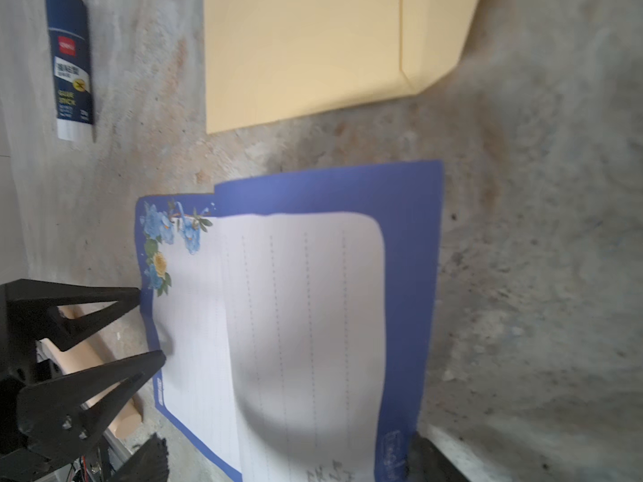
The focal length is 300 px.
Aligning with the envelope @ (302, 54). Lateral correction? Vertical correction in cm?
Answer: Just 0.9 centimetres to the right and 10.9 centimetres up.
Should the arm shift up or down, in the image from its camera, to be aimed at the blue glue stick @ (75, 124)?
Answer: Go up.
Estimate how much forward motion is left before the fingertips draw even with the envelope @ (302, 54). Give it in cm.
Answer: The envelope @ (302, 54): 8.1 centimetres.
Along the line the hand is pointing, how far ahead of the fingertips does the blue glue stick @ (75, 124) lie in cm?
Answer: 21.9 centimetres from the fingertips.
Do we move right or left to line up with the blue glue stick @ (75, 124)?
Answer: Hmm, left.
